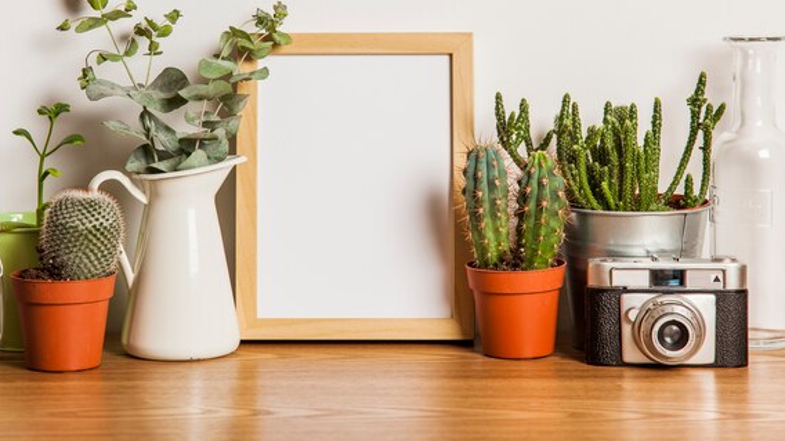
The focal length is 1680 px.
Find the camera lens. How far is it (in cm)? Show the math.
Pixel: (669, 329)
Endpoints: (637, 315), (702, 343)
Size in the image = √((702 − 637)² + (343 − 315)²) = 71 px
True size ≈ 5.3 cm
Depth = focal length × true size / size in the image = 1680 × 5.3 / 71 = 125.4 cm
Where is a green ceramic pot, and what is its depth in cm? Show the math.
Pixel: (13, 261)
Endpoints: (10, 350), (20, 213)
Size in the image = √((20 − 10)² + (350 − 213)²) = 137 px
True size ≈ 10.9 cm
Depth = focal length × true size / size in the image = 1680 × 10.9 / 137 = 133.7 cm
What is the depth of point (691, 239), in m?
1.335
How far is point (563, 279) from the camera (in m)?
1.342
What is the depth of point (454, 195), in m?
1.370
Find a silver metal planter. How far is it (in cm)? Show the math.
Pixel: (626, 245)
Endpoints: (568, 270), (711, 206)
Size in the image = √((711 − 568)² + (270 − 206)²) = 157 px
True size ≈ 12.2 cm
Depth = focal length × true size / size in the image = 1680 × 12.2 / 157 = 130.5 cm
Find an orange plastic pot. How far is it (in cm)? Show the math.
Pixel: (62, 321)
Endpoints: (51, 281), (78, 369)
Size in the image = √((78 − 51)² + (369 − 281)²) = 92 px
True size ≈ 7.0 cm
Depth = focal length × true size / size in the image = 1680 × 7.0 / 92 = 127.8 cm
